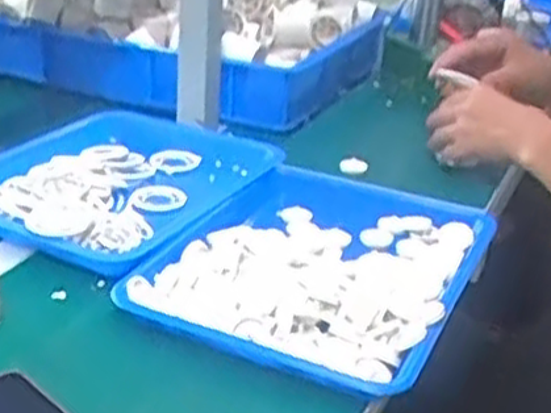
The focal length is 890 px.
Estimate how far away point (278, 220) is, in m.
0.828
